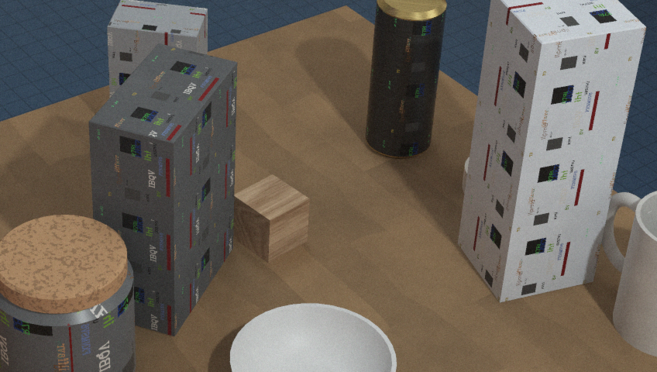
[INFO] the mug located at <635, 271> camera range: 1.01 m
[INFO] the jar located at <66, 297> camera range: 0.89 m
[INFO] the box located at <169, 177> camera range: 0.94 m
